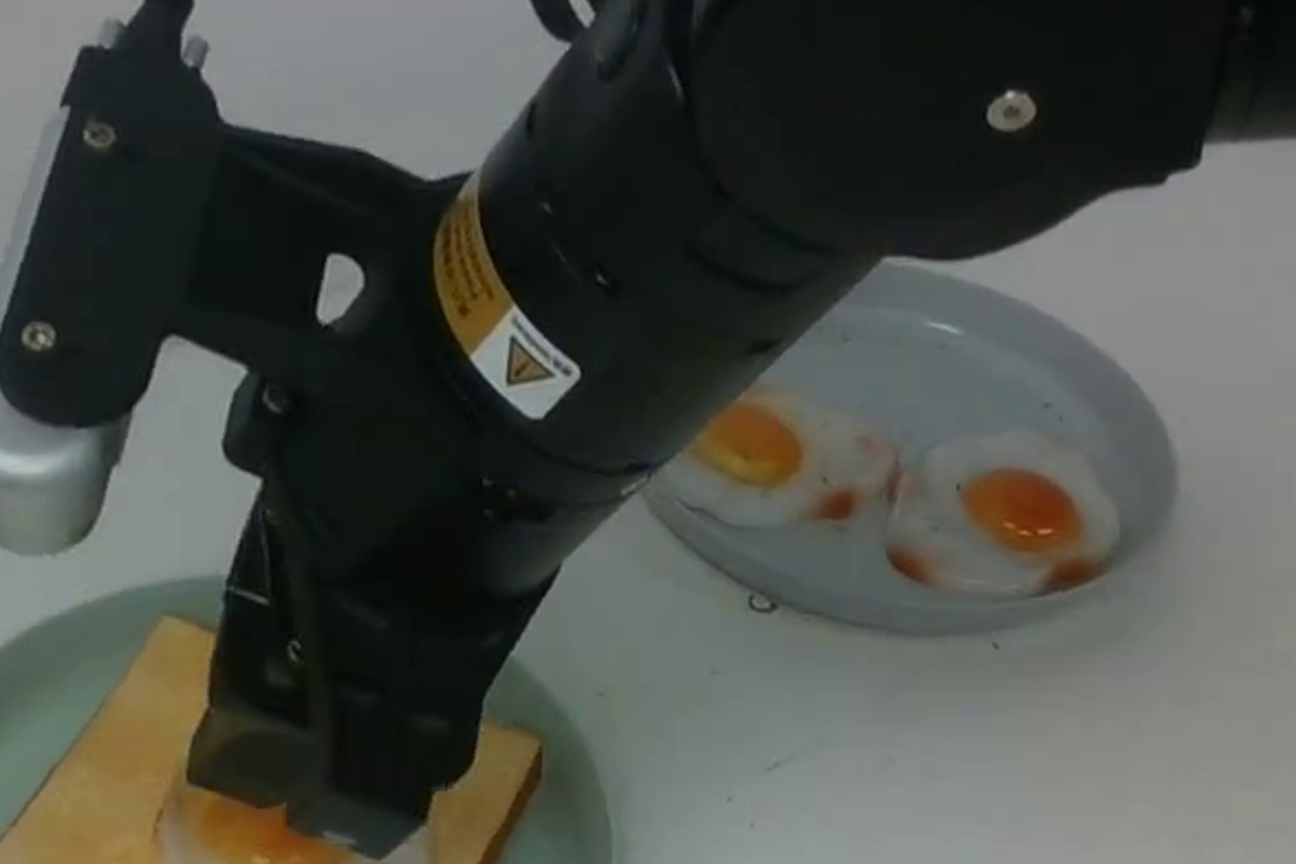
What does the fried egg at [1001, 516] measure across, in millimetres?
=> 76 millimetres
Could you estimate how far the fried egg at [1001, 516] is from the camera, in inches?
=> 25.3 inches
